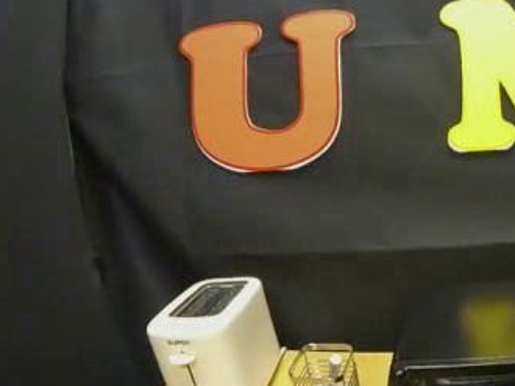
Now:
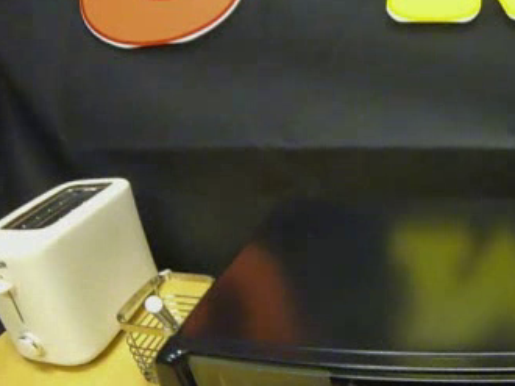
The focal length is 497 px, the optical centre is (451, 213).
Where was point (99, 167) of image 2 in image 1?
[221, 268]
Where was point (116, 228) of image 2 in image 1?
[259, 317]
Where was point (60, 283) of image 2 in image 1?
[232, 356]
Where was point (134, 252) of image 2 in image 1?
[270, 335]
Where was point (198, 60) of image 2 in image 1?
[304, 182]
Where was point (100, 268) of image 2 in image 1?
[253, 346]
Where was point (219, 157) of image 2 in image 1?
[328, 257]
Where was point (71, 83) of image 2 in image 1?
[188, 197]
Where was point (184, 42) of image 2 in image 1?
[292, 170]
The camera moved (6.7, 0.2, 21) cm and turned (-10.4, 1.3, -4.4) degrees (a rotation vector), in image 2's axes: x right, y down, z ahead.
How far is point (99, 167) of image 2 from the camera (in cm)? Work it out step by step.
In image 1: (221, 268)
Lens distortion: too large to triangulate
Estimated depth ≈ 54.3 cm
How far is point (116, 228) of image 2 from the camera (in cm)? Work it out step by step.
In image 1: (259, 317)
Lens distortion: too large to triangulate
Estimated depth ≈ 44.6 cm
